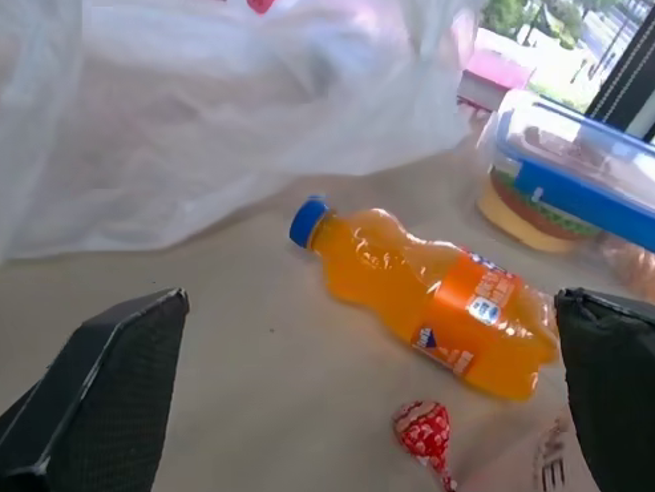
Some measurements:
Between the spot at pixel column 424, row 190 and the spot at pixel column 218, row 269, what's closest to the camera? The spot at pixel column 218, row 269.
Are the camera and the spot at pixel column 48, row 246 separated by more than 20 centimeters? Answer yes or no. Yes.
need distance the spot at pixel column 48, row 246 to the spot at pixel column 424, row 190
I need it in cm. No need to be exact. About 27 centimeters.
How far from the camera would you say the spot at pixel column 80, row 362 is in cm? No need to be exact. About 7 centimeters.
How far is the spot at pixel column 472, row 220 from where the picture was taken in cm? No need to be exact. About 40 centimeters.
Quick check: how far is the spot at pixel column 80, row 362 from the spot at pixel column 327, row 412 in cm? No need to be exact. About 18 centimeters.
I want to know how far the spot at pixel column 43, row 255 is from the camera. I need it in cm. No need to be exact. About 25 centimeters.
